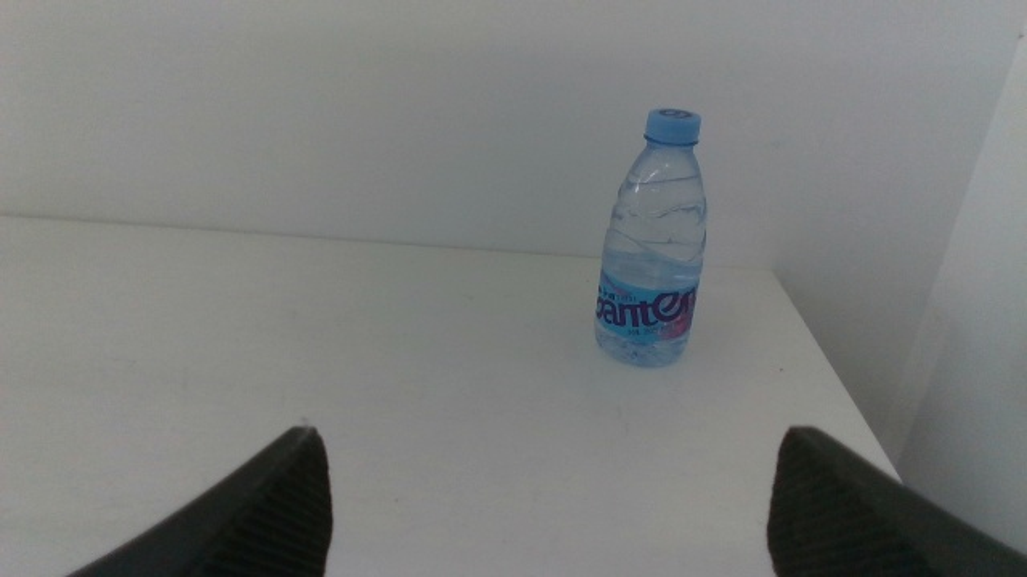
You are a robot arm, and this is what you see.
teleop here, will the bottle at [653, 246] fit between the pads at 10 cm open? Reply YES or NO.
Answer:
YES
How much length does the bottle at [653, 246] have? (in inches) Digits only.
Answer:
6.6
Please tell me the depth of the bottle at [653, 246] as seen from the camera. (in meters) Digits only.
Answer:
0.448
